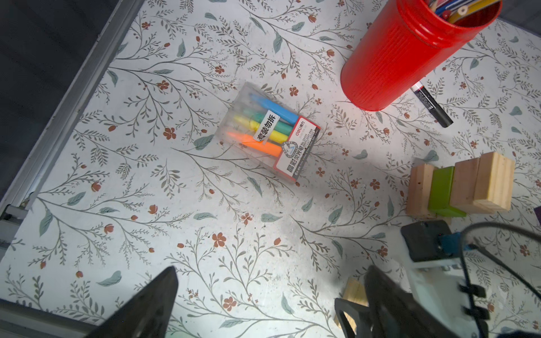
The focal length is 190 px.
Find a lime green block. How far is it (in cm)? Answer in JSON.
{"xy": [442, 177], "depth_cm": 27.7}
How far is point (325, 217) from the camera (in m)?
0.291
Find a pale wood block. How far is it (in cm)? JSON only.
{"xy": [465, 176], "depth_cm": 24.7}
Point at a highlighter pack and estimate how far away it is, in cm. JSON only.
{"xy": [262, 127], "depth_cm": 28.5}
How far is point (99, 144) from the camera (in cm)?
27.1
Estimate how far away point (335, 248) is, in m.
0.284
